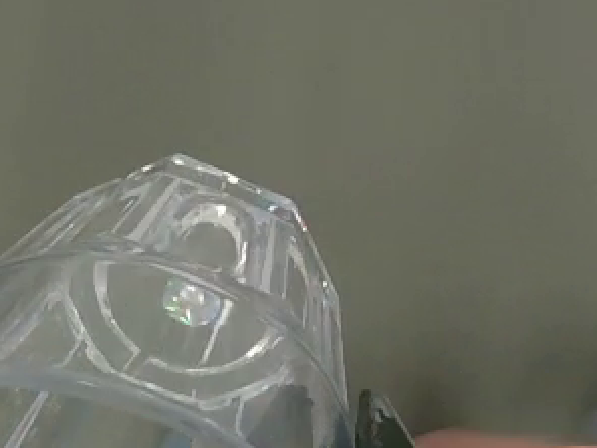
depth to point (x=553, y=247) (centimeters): 48
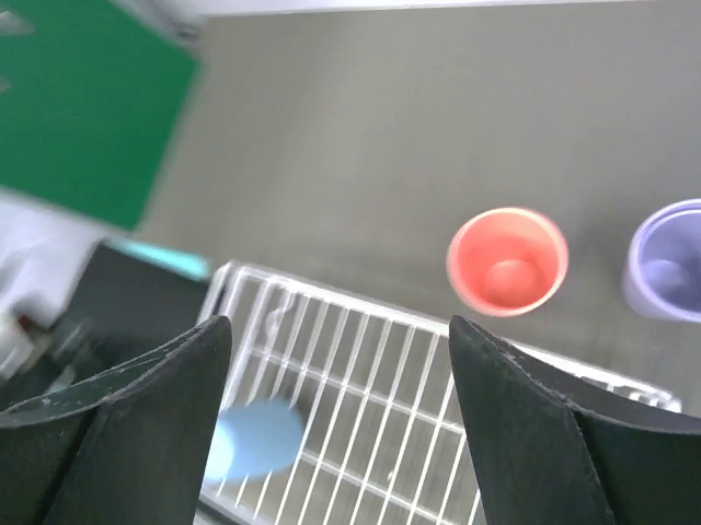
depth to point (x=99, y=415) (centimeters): 7
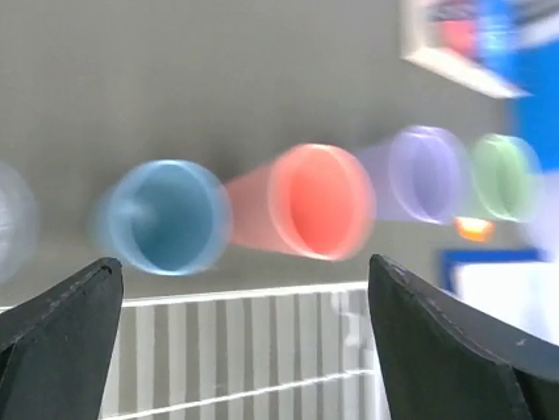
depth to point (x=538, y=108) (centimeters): 78
